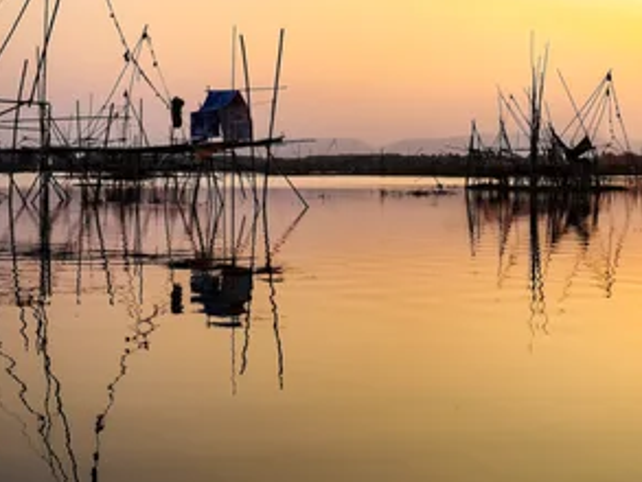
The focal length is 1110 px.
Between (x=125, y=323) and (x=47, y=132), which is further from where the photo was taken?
(x=47, y=132)

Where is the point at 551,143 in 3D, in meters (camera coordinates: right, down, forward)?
(13.16, -5.58, 63.30)

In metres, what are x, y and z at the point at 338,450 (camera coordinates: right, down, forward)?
(0.12, 1.41, 7.57)

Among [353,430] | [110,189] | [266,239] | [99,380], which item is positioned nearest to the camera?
[353,430]

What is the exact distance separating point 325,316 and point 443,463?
6781mm

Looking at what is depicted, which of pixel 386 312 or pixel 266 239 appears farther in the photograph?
pixel 266 239

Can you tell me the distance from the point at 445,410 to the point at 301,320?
4.90 metres

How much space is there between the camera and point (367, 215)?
40.3 metres

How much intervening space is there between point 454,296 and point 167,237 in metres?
13.8

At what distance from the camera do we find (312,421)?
27.5ft

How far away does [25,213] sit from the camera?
1635 inches

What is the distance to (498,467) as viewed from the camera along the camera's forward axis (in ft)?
23.4

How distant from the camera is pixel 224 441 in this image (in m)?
7.77

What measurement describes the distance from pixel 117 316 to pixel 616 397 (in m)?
6.76

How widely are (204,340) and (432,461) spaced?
508 cm

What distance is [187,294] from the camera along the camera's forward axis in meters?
16.1

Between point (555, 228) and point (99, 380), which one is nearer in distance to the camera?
point (99, 380)

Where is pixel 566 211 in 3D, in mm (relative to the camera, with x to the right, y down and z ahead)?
(9568, -1159, 43279)

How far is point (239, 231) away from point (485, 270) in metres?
13.0

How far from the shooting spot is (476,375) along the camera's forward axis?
33.4ft

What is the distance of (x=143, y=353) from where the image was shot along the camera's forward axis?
11.2m

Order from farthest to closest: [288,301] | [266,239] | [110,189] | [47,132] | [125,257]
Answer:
[110,189] > [47,132] > [266,239] > [125,257] > [288,301]

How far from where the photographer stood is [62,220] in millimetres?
37208
